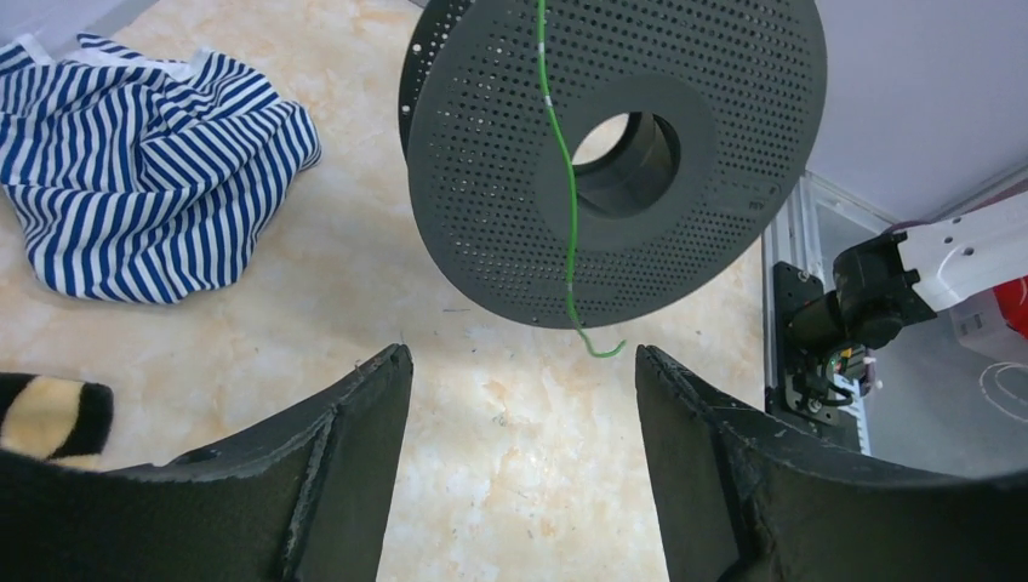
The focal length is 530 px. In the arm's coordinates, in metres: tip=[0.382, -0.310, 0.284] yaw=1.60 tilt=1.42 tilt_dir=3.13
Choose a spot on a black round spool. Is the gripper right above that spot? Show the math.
Black round spool: pixel (704, 66)
Where the gripper would land: (415, 509)
Gap right in the image ~ 0.072 m
Gap up in the image ~ 0.132 m
Image right, in the arm's axes = (cos(yaw), sin(yaw)) = (cos(1.60), sin(1.60)) = (-0.029, 1.000)
Image up, in the arm's axes = (-sin(yaw), cos(yaw)) = (-1.000, -0.029)
Move = gap right * image right + gap up * image up = 0.072 * (-0.029, 1.000) + 0.132 * (-1.000, -0.029) = (-0.134, 0.068) m
Goal = tip + move = (0.382, -0.310) + (-0.134, 0.068) = (0.248, -0.242) m
Length of the move = sqrt((-0.134)**2 + 0.068**2) = 0.150 m
Lined up (within 0.02 m)? 0.150 >= 0.02, so no
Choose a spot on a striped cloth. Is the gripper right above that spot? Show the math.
Striped cloth: pixel (159, 148)
Where the gripper would land: (415, 509)
Gap right in the image ~ -0.215 m
Gap up in the image ~ 0.219 m
Image right, in the arm's axes = (cos(yaw), sin(yaw)) = (cos(1.60), sin(1.60)) = (-0.029, 1.000)
Image up, in the arm's axes = (-sin(yaw), cos(yaw)) = (-1.000, -0.029)
Move = gap right * image right + gap up * image up = -0.215 * (-0.029, 1.000) + 0.219 * (-1.000, -0.029) = (-0.213, -0.221) m
Goal = tip + move = (0.382, -0.310) + (-0.213, -0.221) = (0.169, -0.531) m
Length of the move = sqrt((-0.213)**2 + (-0.221)**2) = 0.307 m
Lined up (within 0.02 m)? 0.307 >= 0.02, so no
